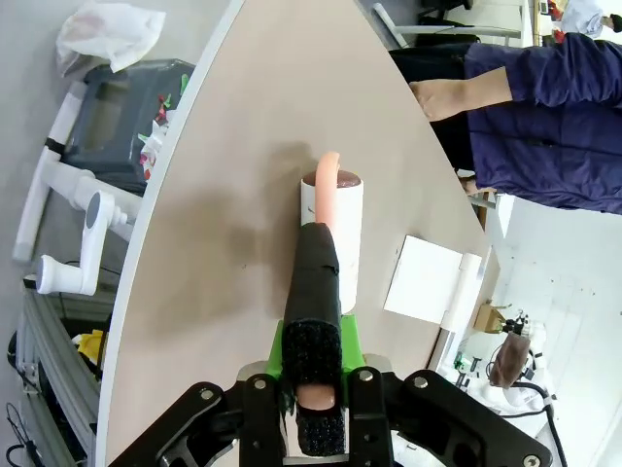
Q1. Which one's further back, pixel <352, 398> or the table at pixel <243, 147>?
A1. the table at pixel <243, 147>

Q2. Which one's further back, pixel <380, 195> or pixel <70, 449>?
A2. pixel <70, 449>

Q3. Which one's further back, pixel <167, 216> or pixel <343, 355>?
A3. pixel <167, 216>

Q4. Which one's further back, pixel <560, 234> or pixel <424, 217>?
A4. pixel <560, 234>

